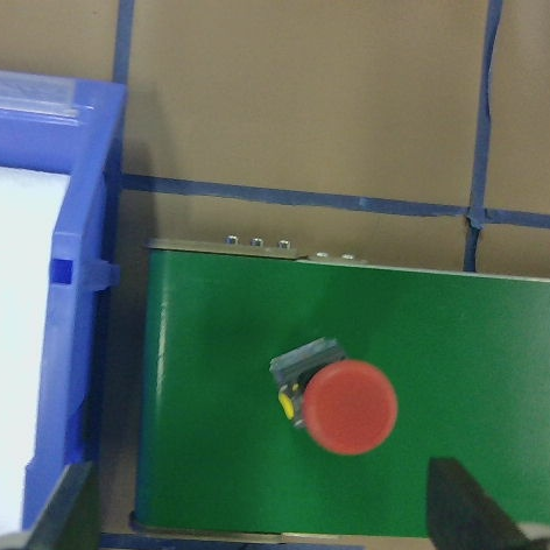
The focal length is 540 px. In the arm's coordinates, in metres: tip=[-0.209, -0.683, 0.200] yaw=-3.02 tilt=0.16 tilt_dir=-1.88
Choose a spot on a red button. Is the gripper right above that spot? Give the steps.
Red button: at (348, 408)
Spot straight below the gripper: (226, 398)
Error right in the picture ≈ 0.052 m
Error up in the picture ≈ 0.003 m
Picture right, in the arm's axes = (cos(yaw), sin(yaw)) = (cos(-3.02), sin(-3.02)) = (-0.993, -0.121)
Picture up, in the arm's axes = (-sin(yaw), cos(yaw)) = (0.121, -0.993)
Move = error right · picture right + error up · picture up = 0.052 · (-0.993, -0.121) + 0.003 · (0.121, -0.993) = (-0.051, -0.009) m
New position = tip + move = (-0.209, -0.683) + (-0.051, -0.009) = (-0.260, -0.692) m
Length of the move = √((-0.051)² + (-0.009)²) = 0.052 m
Lined up (within 0.02 m)? 0.052 ≥ 0.02, so no
